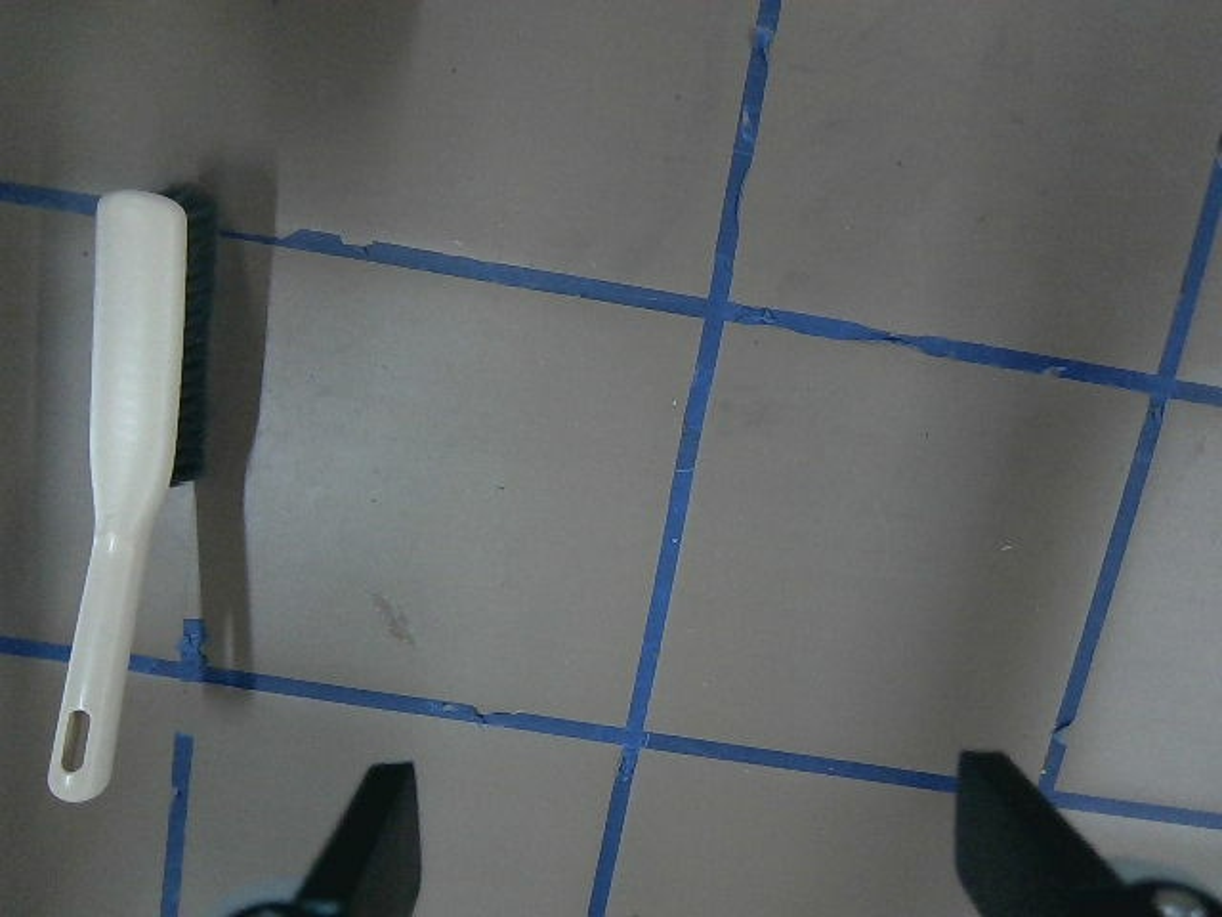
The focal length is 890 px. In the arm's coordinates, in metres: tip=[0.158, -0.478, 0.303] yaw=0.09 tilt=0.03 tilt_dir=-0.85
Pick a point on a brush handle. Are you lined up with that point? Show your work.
Brush handle: at (142, 228)
Where the gripper would land: (630, 491)
Error right in the picture ≈ -0.216 m
Error up in the picture ≈ 0.132 m
Picture right, in the arm's axes = (cos(yaw), sin(yaw)) = (cos(0.09), sin(0.09)) = (0.996, 0.090)
Picture up, in the arm's axes = (-sin(yaw), cos(yaw)) = (-0.090, 0.996)
Move = error right × picture right + error up × picture up = -0.216 × (0.996, 0.090) + 0.132 × (-0.090, 0.996) = (-0.227, 0.112) m
Goal = tip + move = (0.158, -0.478) + (-0.227, 0.112) = (-0.069, -0.366) m
Length of the move = √((-0.227)² + 0.112²) = 0.253 m
Lined up (within 0.02 m)? 0.253 ≥ 0.02, so no
